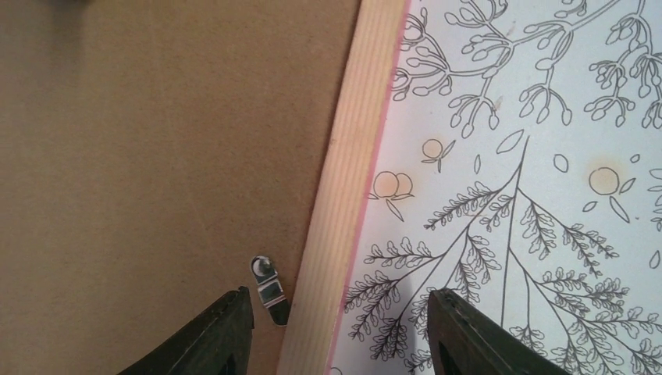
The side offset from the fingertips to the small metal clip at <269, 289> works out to 2 cm left.
